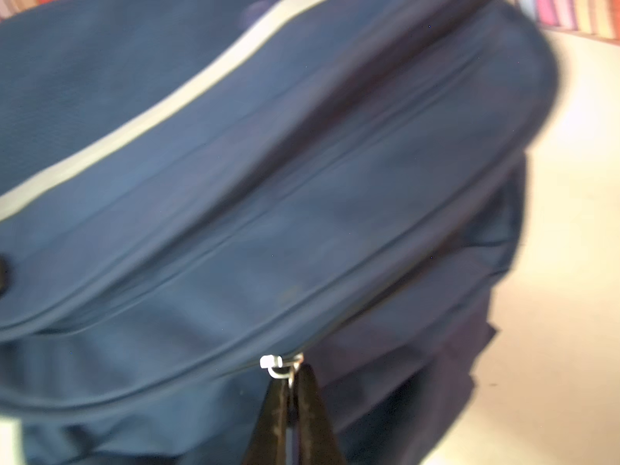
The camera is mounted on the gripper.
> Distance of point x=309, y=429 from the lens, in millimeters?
64 millimeters
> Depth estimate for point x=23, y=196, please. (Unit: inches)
3.3 inches
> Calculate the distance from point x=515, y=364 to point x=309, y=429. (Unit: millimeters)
203 millimeters
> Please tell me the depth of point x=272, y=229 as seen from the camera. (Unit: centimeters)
8.2 centimeters
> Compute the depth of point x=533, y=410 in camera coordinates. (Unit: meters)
0.186 meters
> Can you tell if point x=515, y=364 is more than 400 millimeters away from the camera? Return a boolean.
False
